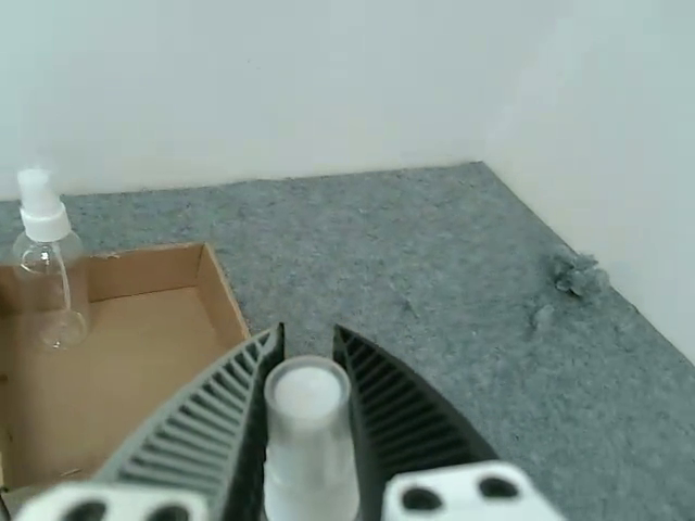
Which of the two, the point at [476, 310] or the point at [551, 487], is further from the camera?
The farther one is the point at [476, 310].
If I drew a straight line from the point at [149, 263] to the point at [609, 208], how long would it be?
My estimate is 57.7 cm.
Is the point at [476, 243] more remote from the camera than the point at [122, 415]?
yes
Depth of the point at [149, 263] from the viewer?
It's roughly 44.5 cm from the lens.
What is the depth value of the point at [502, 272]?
Depth: 62.4 cm.
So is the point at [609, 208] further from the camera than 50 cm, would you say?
yes
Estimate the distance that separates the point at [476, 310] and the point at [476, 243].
About 11.9 cm.
